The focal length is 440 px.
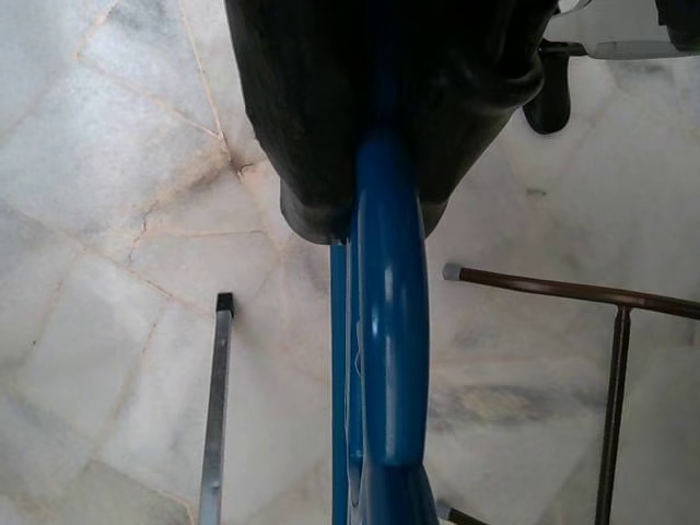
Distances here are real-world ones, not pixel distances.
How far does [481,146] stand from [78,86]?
2.239ft

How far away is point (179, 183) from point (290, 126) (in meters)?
0.599

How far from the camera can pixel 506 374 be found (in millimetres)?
673

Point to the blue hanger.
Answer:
(389, 328)

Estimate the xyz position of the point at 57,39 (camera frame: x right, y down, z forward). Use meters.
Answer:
(-0.395, -0.309, 0.568)

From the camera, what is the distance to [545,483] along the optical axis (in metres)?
0.702

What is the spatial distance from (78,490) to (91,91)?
0.591 meters

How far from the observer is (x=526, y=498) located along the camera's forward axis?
2.304 feet

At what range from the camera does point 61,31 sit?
22.32 inches

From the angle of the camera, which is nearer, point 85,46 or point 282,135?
point 282,135

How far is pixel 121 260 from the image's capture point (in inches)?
24.08

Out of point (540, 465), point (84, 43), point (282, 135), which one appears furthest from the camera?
point (540, 465)

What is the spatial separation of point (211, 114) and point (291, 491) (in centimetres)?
58.0

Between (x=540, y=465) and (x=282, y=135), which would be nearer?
(x=282, y=135)

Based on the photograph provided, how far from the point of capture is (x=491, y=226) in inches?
25.45

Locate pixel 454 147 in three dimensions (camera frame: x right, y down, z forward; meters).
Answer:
(0.016, -0.019, 0.067)

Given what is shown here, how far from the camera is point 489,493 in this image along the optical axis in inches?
27.40

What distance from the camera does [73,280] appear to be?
0.610m
